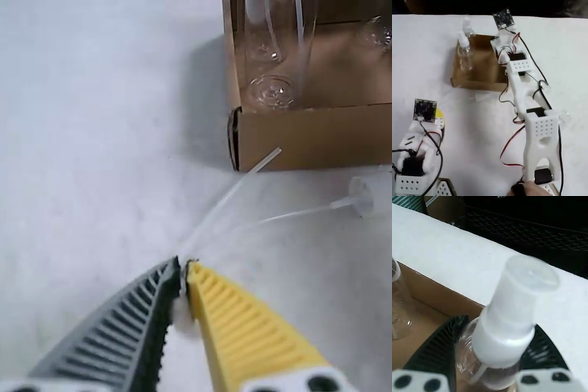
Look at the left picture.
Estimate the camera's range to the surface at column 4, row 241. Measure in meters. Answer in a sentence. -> The range from the camera to the surface at column 4, row 241 is 0.233 meters.
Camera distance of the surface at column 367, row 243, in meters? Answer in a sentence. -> Measured from the camera, the surface at column 367, row 243 is 0.209 meters away.
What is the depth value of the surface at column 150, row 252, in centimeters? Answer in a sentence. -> Looking through the camera, the surface at column 150, row 252 is about 22.4 centimeters away.
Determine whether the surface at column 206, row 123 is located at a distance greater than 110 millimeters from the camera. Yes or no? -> Yes
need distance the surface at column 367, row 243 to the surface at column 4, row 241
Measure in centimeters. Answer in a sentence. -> In the real scene, the surface at column 367, row 243 and the surface at column 4, row 241 are separated by 21.7 centimeters, point to point.
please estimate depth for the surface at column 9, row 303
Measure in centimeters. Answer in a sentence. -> The distance between the lens and the surface at column 9, row 303 is 21.3 centimeters.
